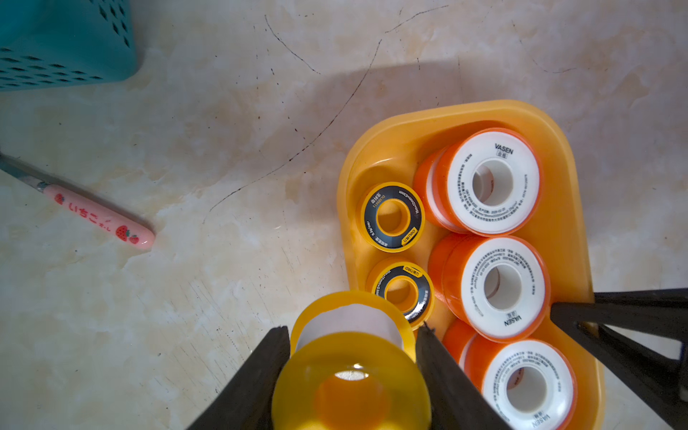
camera to the point at x=481, y=88 distance pls
[1] 5 inches
[2] 16 inches
[3] 9 inches
-> 3
camera to the pink-handled utensil located at x=101, y=217 distance pls
[1] 11 inches
[2] 16 inches
[3] 5 inches
[4] 7 inches
-> 4
camera to the point at x=385, y=37 distance pls
[1] 8 inches
[2] 18 inches
-> 1
camera to the point at x=284, y=257 distance pls
[1] 8 inches
[2] 4 inches
[3] 2 inches
[4] 17 inches
-> 1
camera to the point at x=517, y=81 distance pls
[1] 19 inches
[2] 9 inches
-> 2
